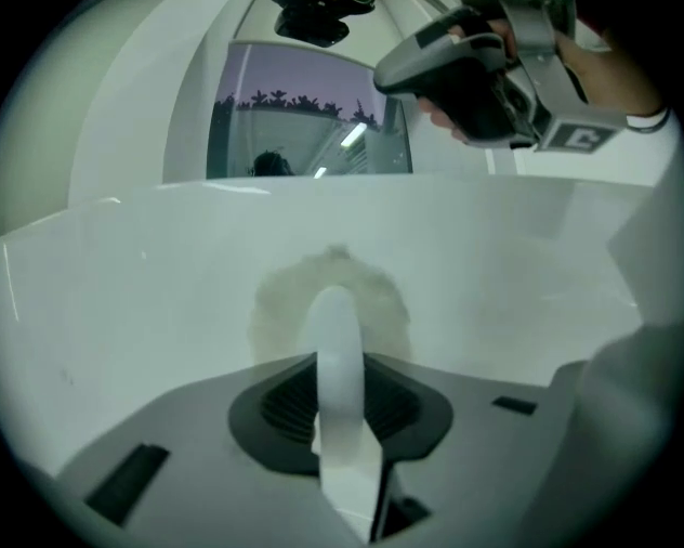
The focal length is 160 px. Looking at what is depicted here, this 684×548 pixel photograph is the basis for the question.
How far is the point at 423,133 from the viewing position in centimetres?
56.4

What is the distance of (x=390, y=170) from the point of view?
797 mm

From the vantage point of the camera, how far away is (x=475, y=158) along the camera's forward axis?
426 mm

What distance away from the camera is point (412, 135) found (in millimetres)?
614

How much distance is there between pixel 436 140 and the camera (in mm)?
527

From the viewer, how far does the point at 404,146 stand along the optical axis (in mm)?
677

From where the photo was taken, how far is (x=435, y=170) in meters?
0.578

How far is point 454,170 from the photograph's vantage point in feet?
1.678

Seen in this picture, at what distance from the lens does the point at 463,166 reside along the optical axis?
473 millimetres
